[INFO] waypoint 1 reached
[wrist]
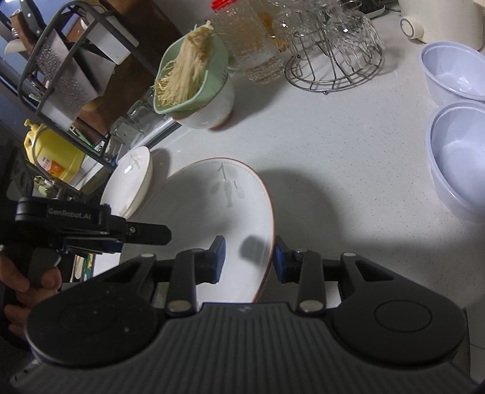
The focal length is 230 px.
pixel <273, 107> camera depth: 328 mm
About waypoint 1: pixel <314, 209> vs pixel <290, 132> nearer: pixel <314, 209>
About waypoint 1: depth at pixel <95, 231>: 128 mm
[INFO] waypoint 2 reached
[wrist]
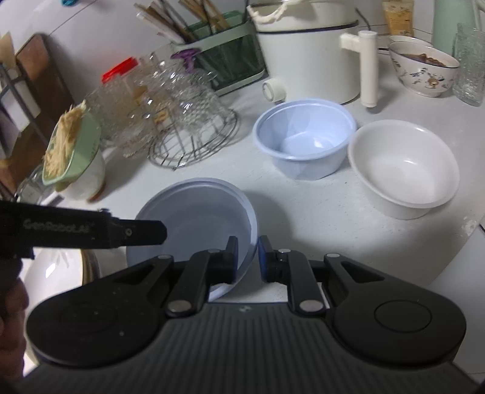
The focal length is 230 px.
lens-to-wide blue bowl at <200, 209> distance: 196 mm
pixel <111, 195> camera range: 336 mm
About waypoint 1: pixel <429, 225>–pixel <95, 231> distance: 265 mm
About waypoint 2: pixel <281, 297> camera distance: 171 mm
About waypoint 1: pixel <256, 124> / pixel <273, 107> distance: 39 mm
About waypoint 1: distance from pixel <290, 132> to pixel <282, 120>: 30 mm
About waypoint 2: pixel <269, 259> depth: 101 mm
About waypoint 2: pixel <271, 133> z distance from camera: 280 mm
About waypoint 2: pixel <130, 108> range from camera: 347 mm
